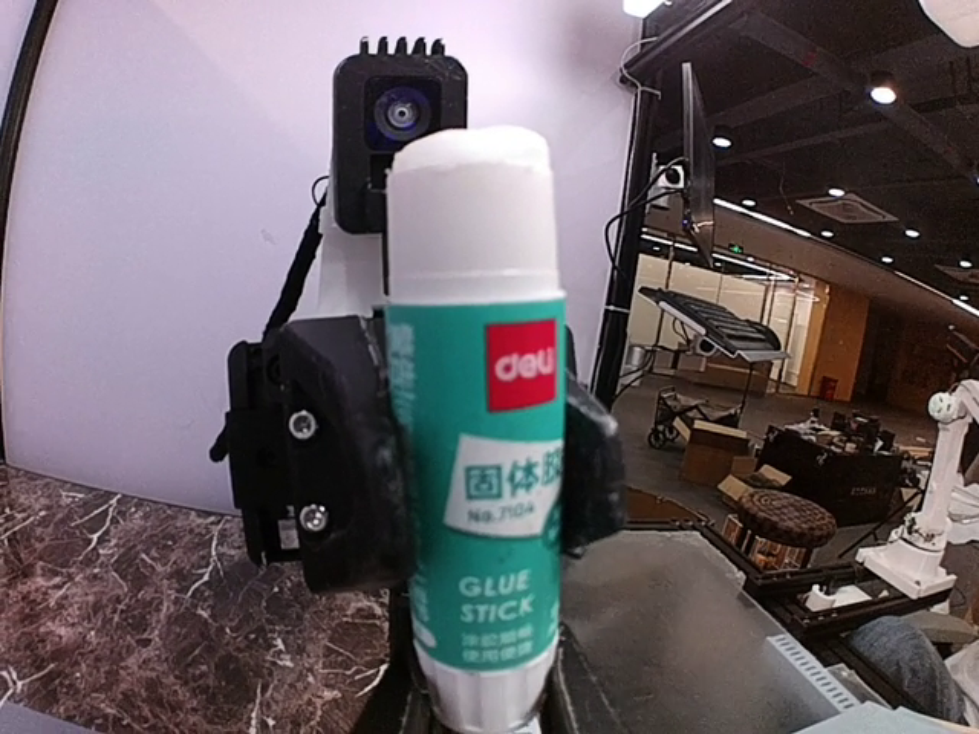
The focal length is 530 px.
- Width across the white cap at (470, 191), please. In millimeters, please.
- 20 mm
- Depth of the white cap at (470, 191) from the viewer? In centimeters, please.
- 5.7 cm
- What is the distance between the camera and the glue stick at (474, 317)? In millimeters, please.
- 58 mm
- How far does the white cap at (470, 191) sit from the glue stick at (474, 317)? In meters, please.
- 0.014 m
